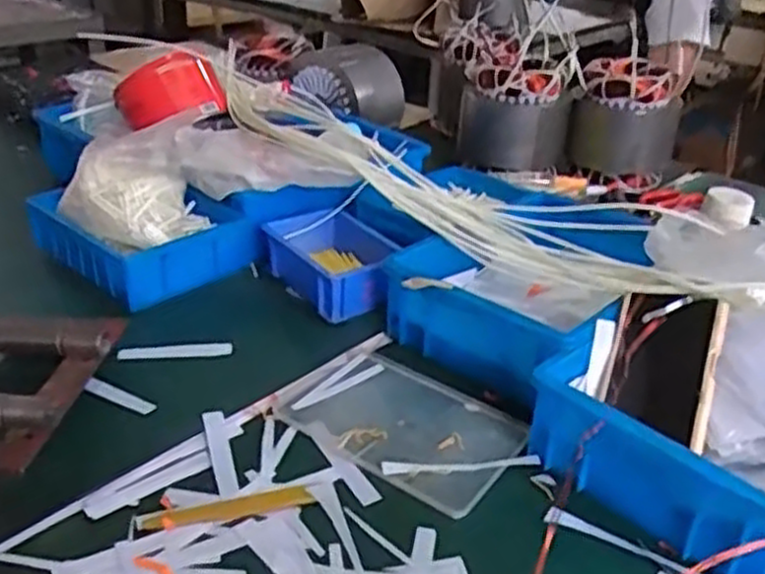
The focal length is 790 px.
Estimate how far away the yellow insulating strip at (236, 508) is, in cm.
54.6
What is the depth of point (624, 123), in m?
1.066
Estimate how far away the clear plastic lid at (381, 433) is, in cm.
64.1
